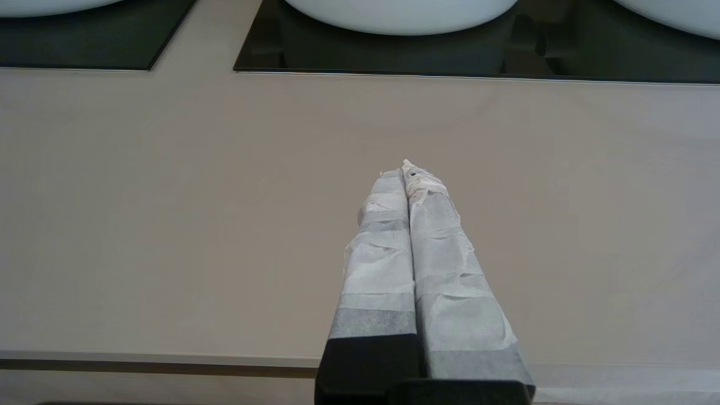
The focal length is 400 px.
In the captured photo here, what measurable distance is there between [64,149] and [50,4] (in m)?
0.229

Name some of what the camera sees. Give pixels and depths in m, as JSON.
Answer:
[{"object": "bare pale bench", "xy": [162, 211], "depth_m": 0.280}]

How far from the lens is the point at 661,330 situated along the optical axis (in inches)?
8.49

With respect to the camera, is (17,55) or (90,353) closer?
(90,353)

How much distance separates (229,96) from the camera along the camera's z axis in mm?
355

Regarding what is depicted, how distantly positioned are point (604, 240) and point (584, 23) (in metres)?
0.279

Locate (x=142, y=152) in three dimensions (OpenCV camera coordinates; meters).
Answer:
(-0.171, -0.039, 0.317)

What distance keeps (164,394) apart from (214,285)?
0.063 m

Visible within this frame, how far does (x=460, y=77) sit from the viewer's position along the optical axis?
36.0 centimetres

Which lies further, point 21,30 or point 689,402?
point 21,30

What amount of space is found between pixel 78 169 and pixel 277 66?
0.185 m

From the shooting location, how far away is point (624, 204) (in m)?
0.269

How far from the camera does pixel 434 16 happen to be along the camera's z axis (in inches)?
15.02

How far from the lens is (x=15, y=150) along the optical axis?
32.3 centimetres

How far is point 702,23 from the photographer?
0.369 m

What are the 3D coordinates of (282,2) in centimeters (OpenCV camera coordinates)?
(-8.9, -22.8, 45.3)

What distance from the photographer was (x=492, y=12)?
0.401m

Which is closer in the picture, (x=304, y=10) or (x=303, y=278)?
(x=303, y=278)
